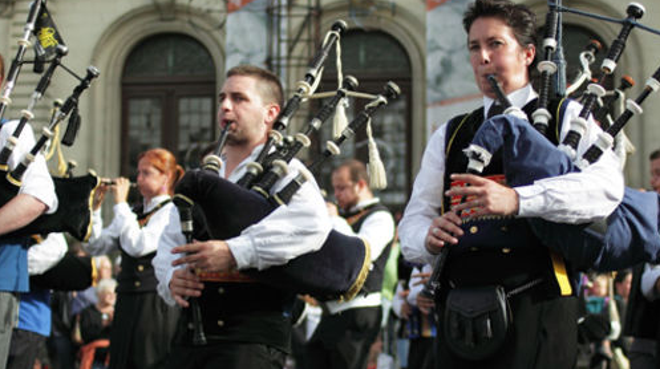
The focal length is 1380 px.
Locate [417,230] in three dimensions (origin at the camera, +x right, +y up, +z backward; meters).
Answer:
(0.32, -0.17, -4.97)

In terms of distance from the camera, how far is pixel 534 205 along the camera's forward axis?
14.7 ft

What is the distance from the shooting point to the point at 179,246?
5.90 metres

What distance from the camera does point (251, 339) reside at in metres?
5.61

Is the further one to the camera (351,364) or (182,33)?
(182,33)

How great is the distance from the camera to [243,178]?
5896mm

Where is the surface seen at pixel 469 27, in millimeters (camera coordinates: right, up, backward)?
(523, 590, -5178)

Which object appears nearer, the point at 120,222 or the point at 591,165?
the point at 591,165

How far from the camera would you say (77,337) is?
1524 centimetres

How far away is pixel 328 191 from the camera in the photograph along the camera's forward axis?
2419 cm

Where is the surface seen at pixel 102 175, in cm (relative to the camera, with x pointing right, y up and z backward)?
(-465, 17, -2818)

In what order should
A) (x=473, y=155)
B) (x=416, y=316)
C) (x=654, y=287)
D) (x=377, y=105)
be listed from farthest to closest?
(x=416, y=316) > (x=654, y=287) > (x=377, y=105) > (x=473, y=155)

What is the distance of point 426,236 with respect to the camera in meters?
4.71

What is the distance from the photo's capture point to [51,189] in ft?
20.9

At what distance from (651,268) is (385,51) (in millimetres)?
20127

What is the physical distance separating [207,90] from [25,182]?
74.4 feet

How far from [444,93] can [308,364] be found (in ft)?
56.2

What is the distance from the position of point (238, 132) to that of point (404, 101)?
72.6ft

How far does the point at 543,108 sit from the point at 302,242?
4.01 feet

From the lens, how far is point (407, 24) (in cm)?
2765

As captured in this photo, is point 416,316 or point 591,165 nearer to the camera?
point 591,165

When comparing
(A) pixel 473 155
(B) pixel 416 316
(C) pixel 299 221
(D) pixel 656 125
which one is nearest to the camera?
(A) pixel 473 155

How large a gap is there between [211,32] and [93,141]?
333cm
